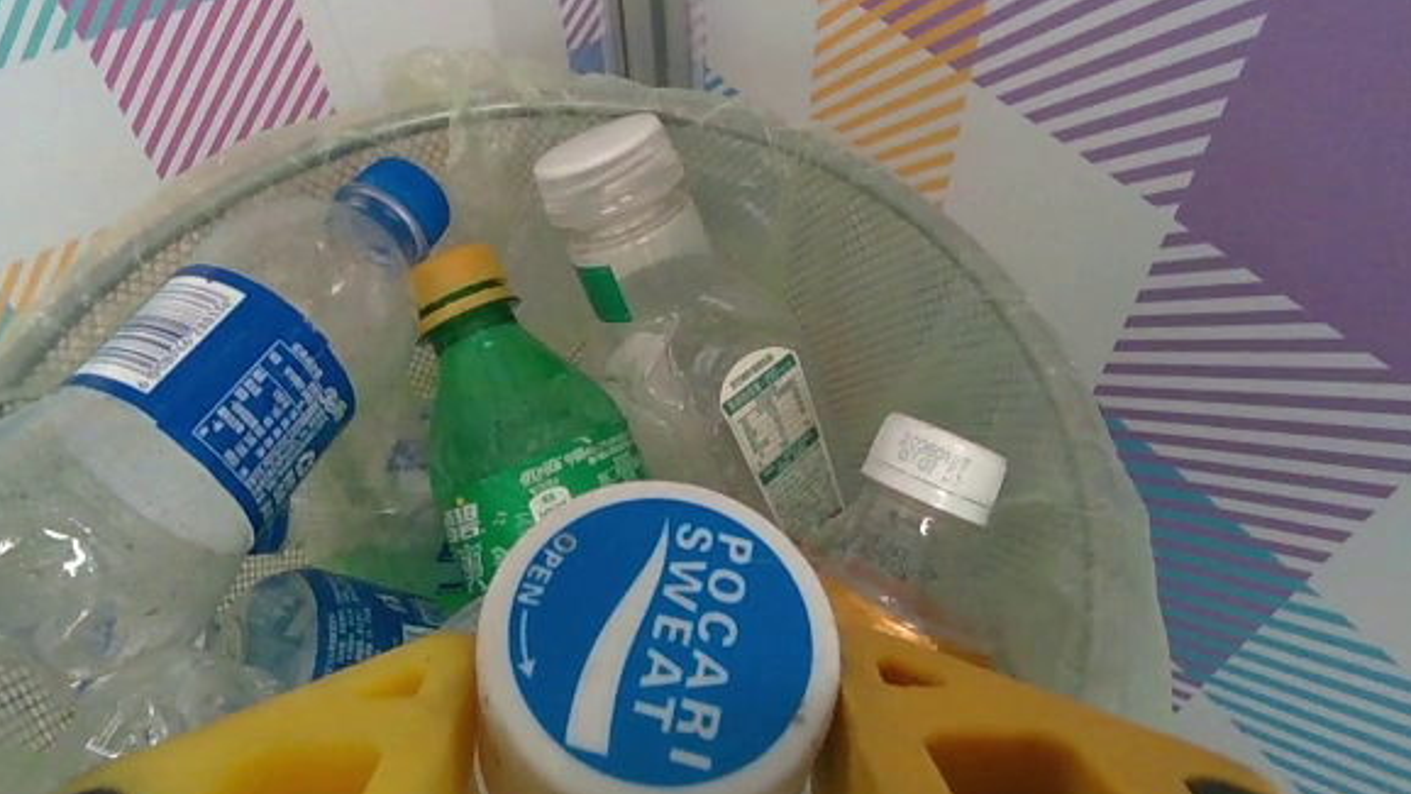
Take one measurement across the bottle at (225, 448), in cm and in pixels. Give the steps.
True span ~ 5.7 cm
Edges: (122, 328), (285, 517)
Span in pixels = sqrt((285 - 122)**2 + (517 - 328)**2) = 250 px
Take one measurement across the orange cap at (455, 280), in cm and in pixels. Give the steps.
True span ~ 1.8 cm
Edges: (445, 252), (467, 312)
Span in pixels = sqrt((467 - 445)**2 + (312 - 252)**2) = 64 px
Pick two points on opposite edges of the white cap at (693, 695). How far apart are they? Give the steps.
True span ~ 2.8 cm
Edges: (479, 695), (836, 695)
Span in pixels = 836 - 479 = 357 px
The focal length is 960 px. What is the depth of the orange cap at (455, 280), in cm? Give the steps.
Depth = focal length * true span / span in pixels = 960 * 1.8 / 64 = 27.0 cm
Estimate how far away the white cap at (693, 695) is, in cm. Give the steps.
Depth = focal length * true span / span in pixels = 960 * 2.8 / 357 = 7.5 cm
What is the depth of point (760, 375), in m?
0.290
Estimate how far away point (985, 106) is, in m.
0.339
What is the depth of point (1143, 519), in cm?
17.8
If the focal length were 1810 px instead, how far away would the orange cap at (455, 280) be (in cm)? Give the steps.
Depth = focal length * true span / span in pixels = 1810 * 1.8 / 64 = 50.9 cm
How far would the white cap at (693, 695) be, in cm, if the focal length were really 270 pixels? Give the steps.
Depth = focal length * true span / span in pixels = 270 * 2.8 / 357 = 2.1 cm
